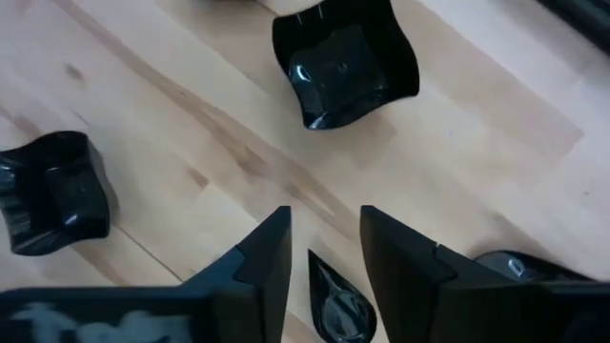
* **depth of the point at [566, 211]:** 0.239m
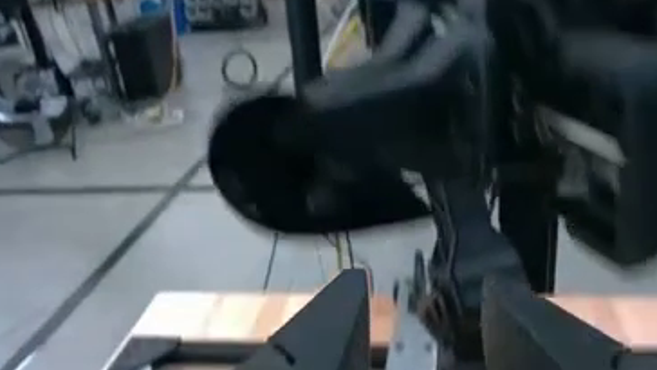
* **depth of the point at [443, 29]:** 0.216m
